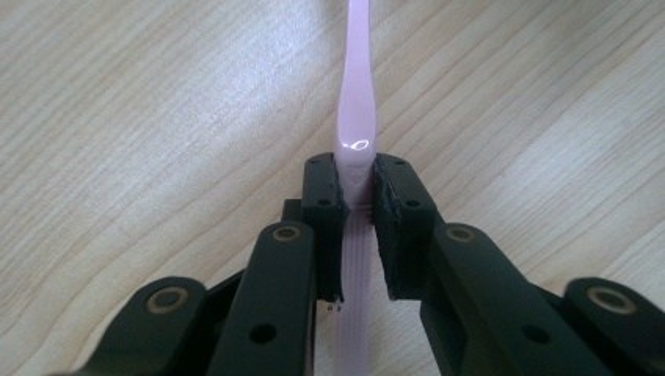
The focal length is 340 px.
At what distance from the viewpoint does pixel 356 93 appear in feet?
0.295

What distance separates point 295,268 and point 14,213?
0.130 meters

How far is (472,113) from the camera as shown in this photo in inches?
5.37

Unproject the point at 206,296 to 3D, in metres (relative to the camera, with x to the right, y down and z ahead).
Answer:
(-0.023, 0.020, 0.062)

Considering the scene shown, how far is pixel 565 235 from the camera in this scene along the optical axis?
14.8cm

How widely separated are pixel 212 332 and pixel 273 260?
1.8cm

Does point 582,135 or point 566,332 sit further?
point 582,135

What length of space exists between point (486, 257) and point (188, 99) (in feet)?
0.371

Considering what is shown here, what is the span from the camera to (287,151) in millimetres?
133

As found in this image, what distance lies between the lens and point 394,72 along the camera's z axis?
0.131m

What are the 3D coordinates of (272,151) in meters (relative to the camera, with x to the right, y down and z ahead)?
(-0.023, -0.014, 0.132)

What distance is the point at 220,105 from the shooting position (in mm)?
128

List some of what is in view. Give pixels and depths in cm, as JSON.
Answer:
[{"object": "pink toothbrush", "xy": [356, 118], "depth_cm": 9.1}]

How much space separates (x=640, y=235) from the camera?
0.151m

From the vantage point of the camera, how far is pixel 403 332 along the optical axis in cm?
14.8

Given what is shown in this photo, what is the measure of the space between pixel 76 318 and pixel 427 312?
0.140m

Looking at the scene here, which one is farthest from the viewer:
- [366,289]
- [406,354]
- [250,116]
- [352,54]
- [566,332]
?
[406,354]
